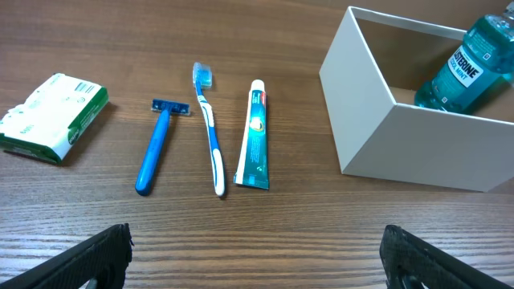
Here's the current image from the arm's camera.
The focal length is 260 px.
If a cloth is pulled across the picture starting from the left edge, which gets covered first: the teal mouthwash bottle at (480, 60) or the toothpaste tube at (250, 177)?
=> The toothpaste tube.
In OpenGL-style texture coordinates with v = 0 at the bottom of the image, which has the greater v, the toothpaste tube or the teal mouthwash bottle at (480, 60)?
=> The teal mouthwash bottle.
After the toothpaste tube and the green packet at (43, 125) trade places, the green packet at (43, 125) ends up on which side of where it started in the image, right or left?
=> Right.
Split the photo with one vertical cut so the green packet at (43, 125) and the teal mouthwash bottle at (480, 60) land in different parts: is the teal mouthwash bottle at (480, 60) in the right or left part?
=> Right.
